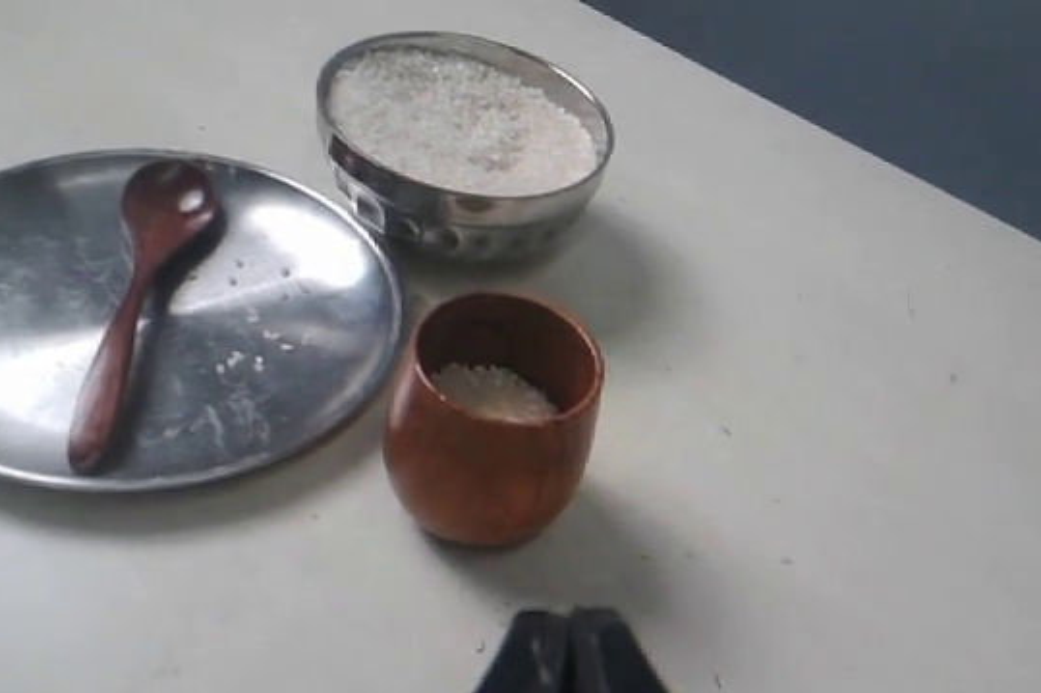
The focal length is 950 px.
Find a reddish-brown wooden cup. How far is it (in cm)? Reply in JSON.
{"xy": [483, 481], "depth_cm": 31.3}
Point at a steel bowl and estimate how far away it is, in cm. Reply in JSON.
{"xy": [445, 222], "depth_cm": 41.5}
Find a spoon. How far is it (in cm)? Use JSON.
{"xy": [168, 203], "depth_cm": 43.4}
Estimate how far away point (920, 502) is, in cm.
42.8
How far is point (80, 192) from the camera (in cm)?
43.3
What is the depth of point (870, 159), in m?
0.638
